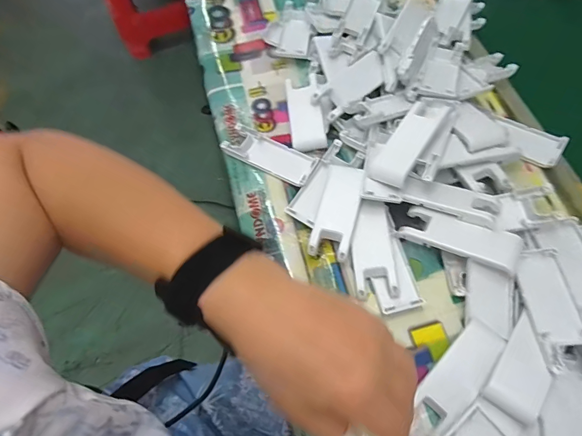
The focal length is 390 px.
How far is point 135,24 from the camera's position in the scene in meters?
1.474

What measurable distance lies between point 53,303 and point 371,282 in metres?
1.094

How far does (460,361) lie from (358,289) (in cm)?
10.1

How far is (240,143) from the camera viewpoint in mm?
445

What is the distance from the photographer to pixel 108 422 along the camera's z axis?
171mm

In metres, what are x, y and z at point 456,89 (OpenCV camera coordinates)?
(0.178, -0.139, 0.420)

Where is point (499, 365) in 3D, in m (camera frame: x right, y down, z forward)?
(0.168, 0.118, 0.314)

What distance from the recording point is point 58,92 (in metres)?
1.522

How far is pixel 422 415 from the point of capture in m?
0.327

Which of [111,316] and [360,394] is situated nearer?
[360,394]

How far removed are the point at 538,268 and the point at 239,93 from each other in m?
0.376

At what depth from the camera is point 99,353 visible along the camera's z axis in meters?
1.116

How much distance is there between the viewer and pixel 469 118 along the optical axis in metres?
0.405

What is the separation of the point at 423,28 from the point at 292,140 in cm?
19.7

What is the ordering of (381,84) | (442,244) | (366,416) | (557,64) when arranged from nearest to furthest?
(366,416)
(442,244)
(381,84)
(557,64)

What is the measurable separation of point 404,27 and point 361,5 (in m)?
0.086

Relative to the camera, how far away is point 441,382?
32.4 cm

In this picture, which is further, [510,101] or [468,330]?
[510,101]

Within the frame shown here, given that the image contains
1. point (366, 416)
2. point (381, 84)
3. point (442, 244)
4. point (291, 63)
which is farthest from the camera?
point (291, 63)

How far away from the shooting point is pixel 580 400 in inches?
12.23

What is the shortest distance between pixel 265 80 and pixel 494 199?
301 millimetres

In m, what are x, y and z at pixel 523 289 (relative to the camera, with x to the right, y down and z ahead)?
(0.205, 0.064, 0.344)

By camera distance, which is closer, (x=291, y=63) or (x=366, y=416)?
(x=366, y=416)
